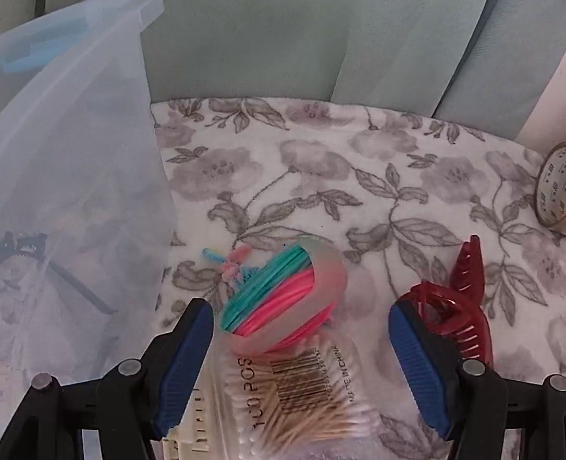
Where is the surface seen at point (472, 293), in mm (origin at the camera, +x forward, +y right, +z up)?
(170, 116, -40)

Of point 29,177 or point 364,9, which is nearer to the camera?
point 29,177

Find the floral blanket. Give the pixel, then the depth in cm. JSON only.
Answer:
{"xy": [405, 195], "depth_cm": 25.3}

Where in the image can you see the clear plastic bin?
(39, 195)

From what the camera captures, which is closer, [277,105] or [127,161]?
[127,161]

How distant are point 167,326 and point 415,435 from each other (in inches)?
6.61

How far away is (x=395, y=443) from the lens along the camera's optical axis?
0.486ft

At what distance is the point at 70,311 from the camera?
102mm

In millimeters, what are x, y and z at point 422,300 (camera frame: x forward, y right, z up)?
(168, 79, -41)

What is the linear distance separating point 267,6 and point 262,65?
6.4 cm

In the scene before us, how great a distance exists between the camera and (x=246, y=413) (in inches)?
5.42

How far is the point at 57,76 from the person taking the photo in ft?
0.21

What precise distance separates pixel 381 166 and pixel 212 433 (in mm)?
243

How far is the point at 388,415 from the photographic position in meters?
0.16

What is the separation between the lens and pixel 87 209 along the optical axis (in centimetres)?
11.0

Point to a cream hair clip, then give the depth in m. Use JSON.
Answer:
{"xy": [191, 447], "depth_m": 0.136}

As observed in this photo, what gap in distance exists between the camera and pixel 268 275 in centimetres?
12.8

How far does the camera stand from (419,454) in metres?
0.14

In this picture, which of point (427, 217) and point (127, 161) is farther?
point (427, 217)

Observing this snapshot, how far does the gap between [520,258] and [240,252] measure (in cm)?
23.0
